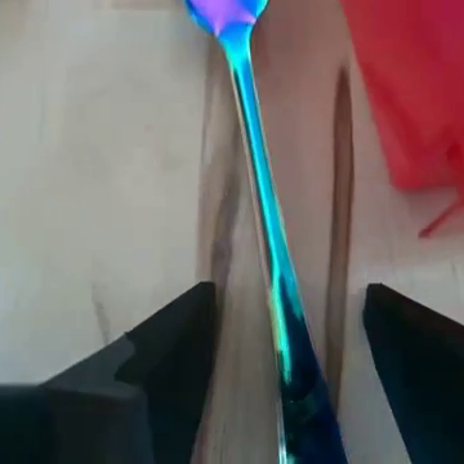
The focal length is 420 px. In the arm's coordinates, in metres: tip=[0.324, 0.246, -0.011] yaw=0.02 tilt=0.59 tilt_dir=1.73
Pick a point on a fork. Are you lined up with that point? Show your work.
Fork: at (263, 221)
Going straight down, the gripper lands at: (294, 300)
Offset right in the picture ~ -0.008 m
Offset up in the picture ~ 0.019 m
Picture right, in the arm's axes = (cos(yaw), sin(yaw)) = (cos(0.02), sin(0.02)) = (1.000, 0.020)
Picture up, in the arm's axes = (-sin(yaw), cos(yaw)) = (-0.020, 1.000)
Move = offset right * picture right + offset up * picture up = -0.008 * (1.000, 0.020) + 0.019 * (-0.020, 1.000) = (-0.008, 0.019) m
New position = tip + move = (0.324, 0.246) + (-0.008, 0.019) = (0.316, 0.265) m
Length of the move = sqrt((-0.008)**2 + 0.019**2) = 0.021 m
Lined up (within 0.02 m)? 0.021 >= 0.02, so no
